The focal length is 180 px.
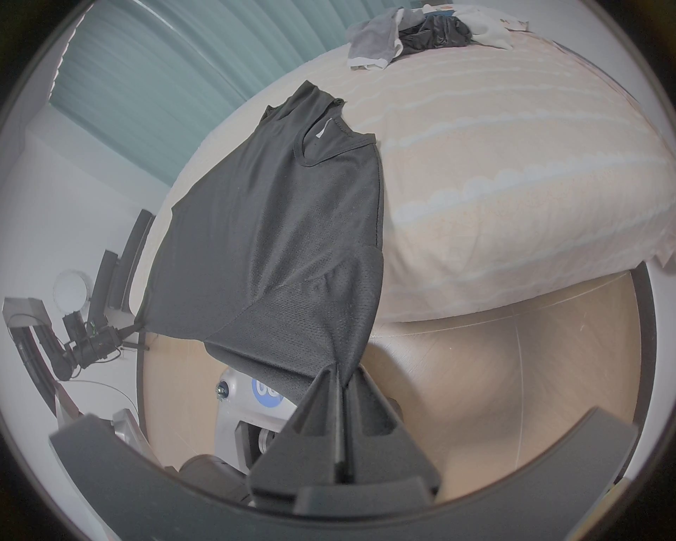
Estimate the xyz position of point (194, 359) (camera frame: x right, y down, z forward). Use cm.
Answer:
(-88.9, 54.9, 87.8)

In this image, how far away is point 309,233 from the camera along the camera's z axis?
0.162 metres

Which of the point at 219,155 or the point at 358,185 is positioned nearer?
the point at 358,185

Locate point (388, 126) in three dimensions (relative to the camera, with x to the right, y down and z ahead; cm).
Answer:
(5.6, -16.0, 16.7)

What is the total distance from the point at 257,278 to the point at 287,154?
0.163 metres

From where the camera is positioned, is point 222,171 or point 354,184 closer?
point 354,184

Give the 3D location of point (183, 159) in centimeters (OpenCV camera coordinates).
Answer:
(-182.6, -131.7, 154.4)

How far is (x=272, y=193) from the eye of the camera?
197 mm

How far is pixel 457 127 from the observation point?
12.5cm

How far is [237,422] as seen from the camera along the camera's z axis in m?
0.326

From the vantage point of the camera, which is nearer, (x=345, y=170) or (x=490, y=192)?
(x=490, y=192)

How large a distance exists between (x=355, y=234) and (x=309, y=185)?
0.289ft

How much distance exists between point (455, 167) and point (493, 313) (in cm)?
45.3

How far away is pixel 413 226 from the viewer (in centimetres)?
12.7

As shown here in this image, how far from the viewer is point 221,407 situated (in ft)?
1.163

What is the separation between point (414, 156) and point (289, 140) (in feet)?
0.655

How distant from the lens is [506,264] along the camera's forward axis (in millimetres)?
123

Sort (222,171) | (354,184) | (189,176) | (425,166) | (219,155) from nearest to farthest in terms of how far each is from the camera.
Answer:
(425,166)
(354,184)
(222,171)
(219,155)
(189,176)

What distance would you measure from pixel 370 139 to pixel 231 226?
214 mm

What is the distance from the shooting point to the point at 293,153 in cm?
21.0

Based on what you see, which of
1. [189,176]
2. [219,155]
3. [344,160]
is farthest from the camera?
[189,176]

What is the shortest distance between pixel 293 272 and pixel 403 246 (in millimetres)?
96

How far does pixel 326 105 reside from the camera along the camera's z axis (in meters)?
0.239
